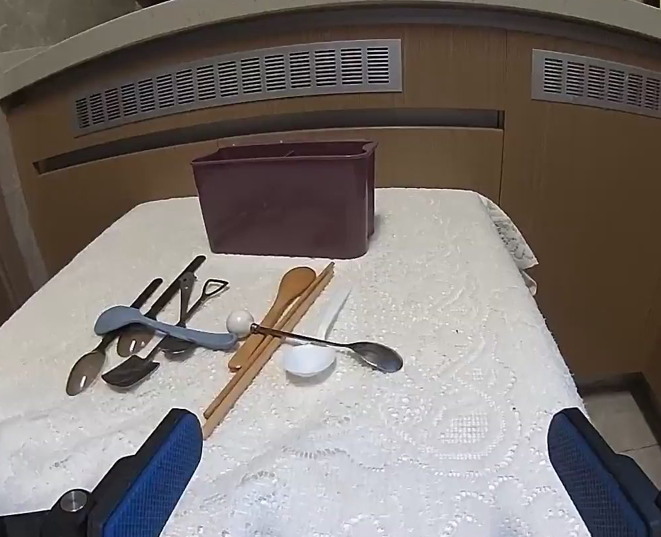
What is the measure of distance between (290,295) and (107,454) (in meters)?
0.197

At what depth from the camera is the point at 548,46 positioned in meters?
0.472

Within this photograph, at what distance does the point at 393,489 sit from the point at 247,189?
1.003 feet

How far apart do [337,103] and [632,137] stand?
1.551 ft

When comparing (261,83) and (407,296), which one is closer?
(407,296)

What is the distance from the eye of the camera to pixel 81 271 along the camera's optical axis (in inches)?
17.48

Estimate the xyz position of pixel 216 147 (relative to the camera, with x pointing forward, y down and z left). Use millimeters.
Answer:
(623, -193, 185)

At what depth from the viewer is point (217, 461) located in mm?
204

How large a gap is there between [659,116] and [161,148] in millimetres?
827

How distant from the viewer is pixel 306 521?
0.557 feet

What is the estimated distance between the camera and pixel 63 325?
1.118 ft

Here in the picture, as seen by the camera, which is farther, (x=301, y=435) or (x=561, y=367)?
(x=561, y=367)

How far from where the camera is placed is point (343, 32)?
20.26 inches

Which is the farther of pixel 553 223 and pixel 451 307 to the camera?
pixel 553 223

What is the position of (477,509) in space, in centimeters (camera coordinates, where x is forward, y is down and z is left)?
(16.4, 11.6, -6.9)

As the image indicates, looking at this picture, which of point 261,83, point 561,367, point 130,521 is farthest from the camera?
point 261,83

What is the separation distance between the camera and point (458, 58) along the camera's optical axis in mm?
507

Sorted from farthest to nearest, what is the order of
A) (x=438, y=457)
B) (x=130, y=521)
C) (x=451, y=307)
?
(x=451, y=307), (x=438, y=457), (x=130, y=521)

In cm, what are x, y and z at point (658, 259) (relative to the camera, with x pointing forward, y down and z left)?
(58.4, -2.5, -60.4)

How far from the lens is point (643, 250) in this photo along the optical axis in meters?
0.583

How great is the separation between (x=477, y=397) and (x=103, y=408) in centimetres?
25.1

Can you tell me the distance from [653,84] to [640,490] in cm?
68.7

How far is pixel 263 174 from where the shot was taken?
0.384m
